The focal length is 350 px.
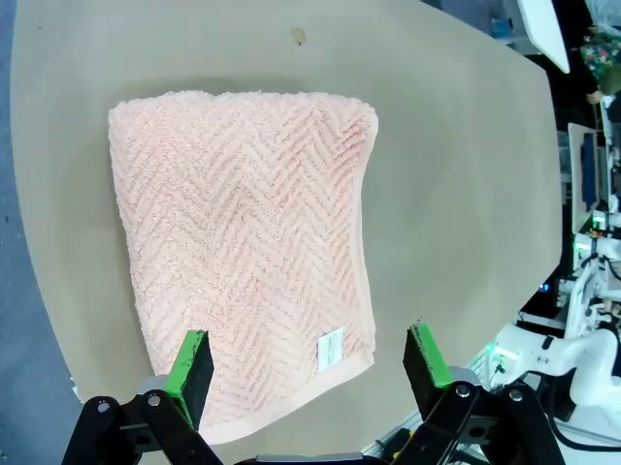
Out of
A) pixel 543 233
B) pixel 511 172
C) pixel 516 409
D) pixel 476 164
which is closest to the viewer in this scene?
pixel 516 409

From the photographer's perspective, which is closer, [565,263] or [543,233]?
[543,233]

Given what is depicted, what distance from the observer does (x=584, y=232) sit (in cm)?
174.2

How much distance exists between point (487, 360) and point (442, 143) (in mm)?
769

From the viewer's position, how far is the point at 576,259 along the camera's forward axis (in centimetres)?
160.3

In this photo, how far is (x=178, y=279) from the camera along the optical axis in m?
0.225

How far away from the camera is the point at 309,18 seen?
1.006ft

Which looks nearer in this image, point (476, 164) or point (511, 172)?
point (476, 164)

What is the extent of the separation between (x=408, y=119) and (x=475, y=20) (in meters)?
2.698

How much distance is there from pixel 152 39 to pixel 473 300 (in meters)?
0.570

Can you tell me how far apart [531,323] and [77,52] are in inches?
96.86

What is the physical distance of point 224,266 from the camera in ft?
0.779

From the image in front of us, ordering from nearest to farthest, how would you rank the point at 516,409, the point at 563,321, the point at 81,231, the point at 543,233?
the point at 516,409 → the point at 81,231 → the point at 543,233 → the point at 563,321

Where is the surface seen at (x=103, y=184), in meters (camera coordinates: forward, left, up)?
(0.219, 0.146, 0.038)

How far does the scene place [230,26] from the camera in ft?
0.856

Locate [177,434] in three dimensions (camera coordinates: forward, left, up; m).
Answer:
(0.073, 0.033, -0.049)

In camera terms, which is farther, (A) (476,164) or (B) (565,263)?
(B) (565,263)

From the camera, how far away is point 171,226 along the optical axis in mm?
218

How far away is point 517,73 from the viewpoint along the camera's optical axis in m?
0.639

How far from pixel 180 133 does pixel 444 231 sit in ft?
1.243

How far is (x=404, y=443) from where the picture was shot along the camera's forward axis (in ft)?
2.254

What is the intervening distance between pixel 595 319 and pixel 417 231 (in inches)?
109.16

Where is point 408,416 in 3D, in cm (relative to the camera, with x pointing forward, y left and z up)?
(46.6, -14.9, -26.6)
